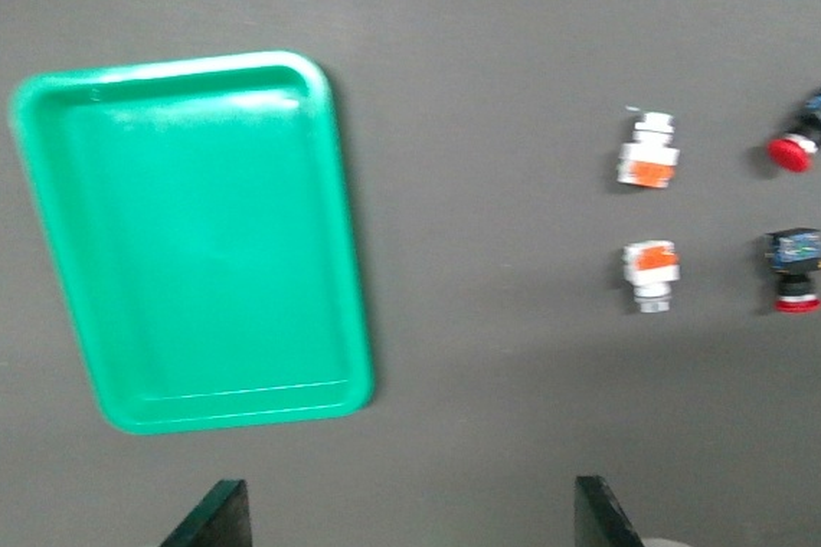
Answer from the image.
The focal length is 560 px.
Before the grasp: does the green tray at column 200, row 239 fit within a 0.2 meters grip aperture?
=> No
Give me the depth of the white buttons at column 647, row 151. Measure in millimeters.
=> 482 millimeters
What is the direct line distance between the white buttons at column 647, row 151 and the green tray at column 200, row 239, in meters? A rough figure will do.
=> 0.41 meters
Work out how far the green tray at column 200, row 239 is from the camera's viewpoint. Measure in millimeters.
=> 521 millimeters
